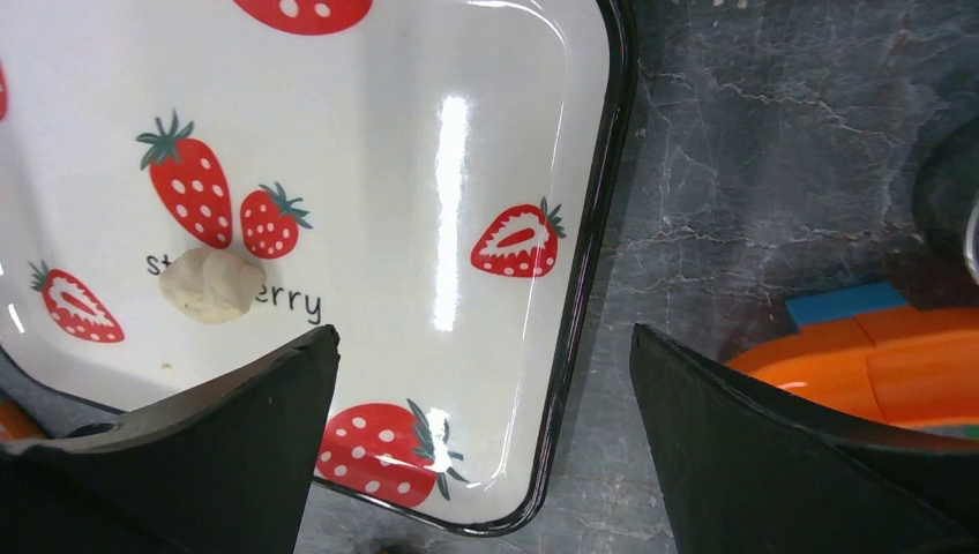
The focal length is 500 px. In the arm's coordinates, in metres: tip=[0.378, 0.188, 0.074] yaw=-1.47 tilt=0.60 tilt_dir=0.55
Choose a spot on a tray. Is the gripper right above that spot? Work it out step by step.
Tray: at (365, 141)
Where the gripper would land: (527, 270)
Error right in the picture ≈ -0.069 m
Error up in the picture ≈ 0.050 m
Picture right, in the arm's axes = (cos(yaw), sin(yaw)) = (cos(-1.47), sin(-1.47)) = (0.101, -0.995)
Picture up, in the arm's axes = (-sin(yaw), cos(yaw)) = (0.995, 0.101)
Move = error right × picture right + error up × picture up = -0.069 × (0.101, -0.995) + 0.050 × (0.995, 0.101) = (0.043, 0.074) m
Goal = tip + move = (0.378, 0.188) + (0.043, 0.074) = (0.421, 0.262) m
Distance to move = √(0.043² + 0.074²) = 0.086 m
Lined up (within 0.02 m)? 0.086 ≥ 0.02, so no
